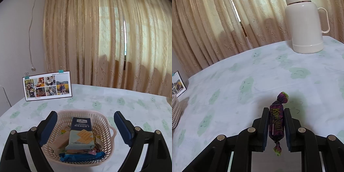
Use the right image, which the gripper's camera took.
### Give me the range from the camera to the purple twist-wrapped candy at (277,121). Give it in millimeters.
104 millimeters

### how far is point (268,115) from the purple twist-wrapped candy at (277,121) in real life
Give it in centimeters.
1.2 centimeters

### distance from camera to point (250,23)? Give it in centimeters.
70.5 centimeters

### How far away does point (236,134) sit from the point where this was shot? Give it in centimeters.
17.1 centimeters

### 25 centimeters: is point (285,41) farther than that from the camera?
Yes

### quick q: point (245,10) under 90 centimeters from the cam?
Yes

